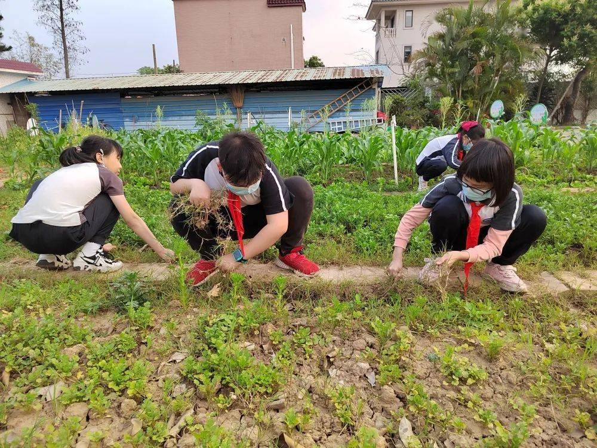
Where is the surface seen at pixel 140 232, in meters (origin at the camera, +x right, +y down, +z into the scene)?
(-1.08, 0.06, 2.49)

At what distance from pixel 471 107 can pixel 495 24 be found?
355cm

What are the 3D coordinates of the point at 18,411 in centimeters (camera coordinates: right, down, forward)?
(-111, 75, 145)

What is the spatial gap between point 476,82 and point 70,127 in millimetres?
15272

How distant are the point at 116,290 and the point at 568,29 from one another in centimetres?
2295

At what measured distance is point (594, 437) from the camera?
1328 mm

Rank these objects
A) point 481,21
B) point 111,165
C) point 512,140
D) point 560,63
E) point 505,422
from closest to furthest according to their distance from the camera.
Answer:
point 505,422, point 111,165, point 512,140, point 481,21, point 560,63

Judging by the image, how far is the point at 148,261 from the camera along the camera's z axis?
2822 millimetres

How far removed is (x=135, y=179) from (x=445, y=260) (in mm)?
4509

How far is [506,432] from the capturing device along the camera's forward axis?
1.30m

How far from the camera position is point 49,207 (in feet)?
7.73

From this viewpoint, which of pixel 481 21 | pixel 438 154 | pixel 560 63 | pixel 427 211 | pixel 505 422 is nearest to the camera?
pixel 505 422

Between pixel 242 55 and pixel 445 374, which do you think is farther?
pixel 242 55

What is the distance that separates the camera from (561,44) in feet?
59.8

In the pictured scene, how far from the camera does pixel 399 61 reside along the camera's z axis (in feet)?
72.6

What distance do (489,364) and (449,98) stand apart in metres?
7.18

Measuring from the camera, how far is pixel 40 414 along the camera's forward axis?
1441 millimetres

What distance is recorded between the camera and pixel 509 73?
1571cm

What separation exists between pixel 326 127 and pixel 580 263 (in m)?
4.40

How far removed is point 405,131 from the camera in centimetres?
580

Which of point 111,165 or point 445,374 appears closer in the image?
point 445,374

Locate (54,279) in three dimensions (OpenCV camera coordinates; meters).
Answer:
(-1.65, 0.38, 2.46)

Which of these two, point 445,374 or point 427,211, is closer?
point 445,374
